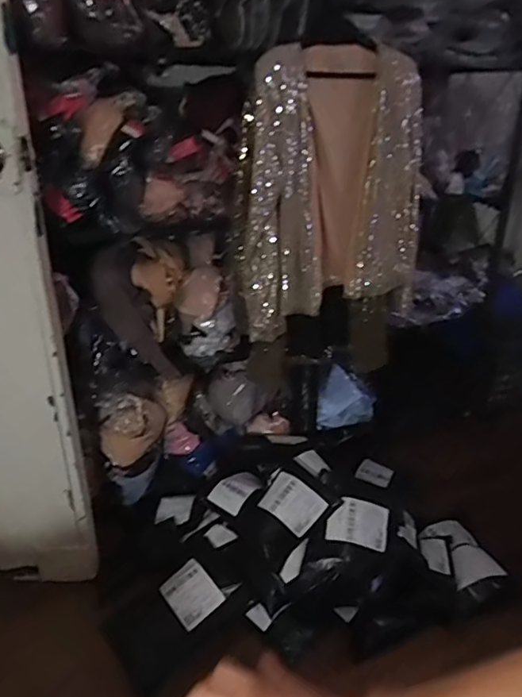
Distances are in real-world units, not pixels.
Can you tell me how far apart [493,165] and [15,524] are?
1.559 metres

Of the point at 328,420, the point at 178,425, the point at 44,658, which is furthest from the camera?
the point at 328,420

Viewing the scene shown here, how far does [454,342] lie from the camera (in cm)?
188.5

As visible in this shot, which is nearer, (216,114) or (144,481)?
(216,114)

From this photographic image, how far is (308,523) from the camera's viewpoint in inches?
47.38

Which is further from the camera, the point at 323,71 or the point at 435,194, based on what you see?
the point at 435,194

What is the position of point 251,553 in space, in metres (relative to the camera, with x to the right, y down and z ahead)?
(-0.022, 0.455, 1.204)

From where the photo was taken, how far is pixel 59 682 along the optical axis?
108.5cm

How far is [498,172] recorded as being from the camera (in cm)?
154.5

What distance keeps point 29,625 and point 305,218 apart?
3.382 feet

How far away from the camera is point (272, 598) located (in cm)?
116.6

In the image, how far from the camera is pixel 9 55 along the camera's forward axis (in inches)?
33.63

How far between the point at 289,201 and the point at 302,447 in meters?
0.621

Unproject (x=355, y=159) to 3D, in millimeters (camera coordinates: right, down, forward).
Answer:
(212, -421, 1228)

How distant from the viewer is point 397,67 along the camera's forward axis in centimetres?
118.4

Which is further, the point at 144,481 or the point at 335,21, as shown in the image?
the point at 144,481

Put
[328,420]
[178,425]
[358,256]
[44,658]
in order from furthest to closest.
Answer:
[328,420] → [178,425] → [358,256] → [44,658]

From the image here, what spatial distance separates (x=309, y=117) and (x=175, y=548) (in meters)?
1.010

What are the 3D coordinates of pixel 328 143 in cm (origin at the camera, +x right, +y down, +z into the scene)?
(14.5, -44.4, 119.1)

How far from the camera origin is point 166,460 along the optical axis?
1.499 m

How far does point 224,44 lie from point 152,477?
104.2cm

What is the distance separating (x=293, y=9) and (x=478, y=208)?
96.8 centimetres

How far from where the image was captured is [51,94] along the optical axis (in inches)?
39.45
